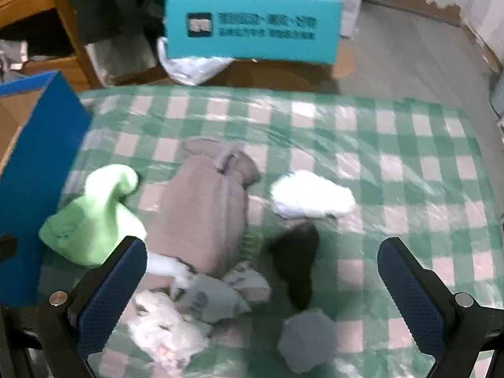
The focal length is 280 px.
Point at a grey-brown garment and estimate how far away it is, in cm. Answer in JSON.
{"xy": [198, 227], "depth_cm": 26.2}
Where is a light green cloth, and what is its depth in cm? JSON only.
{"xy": [88, 229], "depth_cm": 25.3}
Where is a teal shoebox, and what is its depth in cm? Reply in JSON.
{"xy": [253, 25], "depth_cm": 48.2}
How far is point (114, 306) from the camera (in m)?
0.073
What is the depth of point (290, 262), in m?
0.256
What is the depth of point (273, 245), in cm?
26.7
